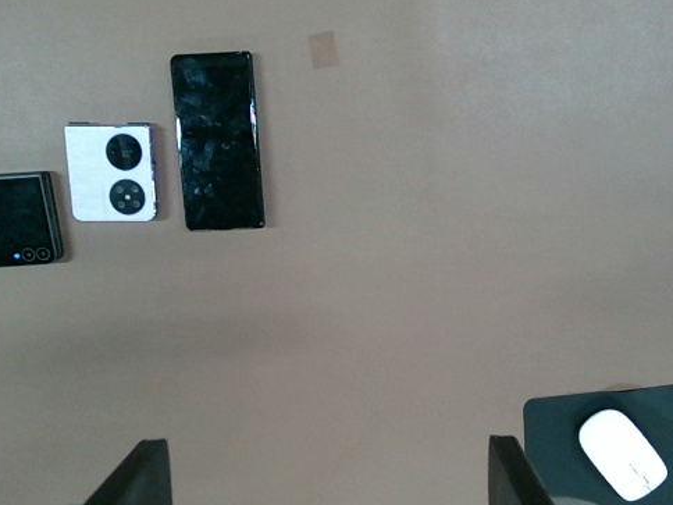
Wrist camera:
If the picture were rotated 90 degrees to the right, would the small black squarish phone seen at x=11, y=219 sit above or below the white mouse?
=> Above
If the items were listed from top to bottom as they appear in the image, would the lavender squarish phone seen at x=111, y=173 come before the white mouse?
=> Yes
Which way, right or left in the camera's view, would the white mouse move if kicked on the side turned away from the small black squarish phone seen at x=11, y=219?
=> Left
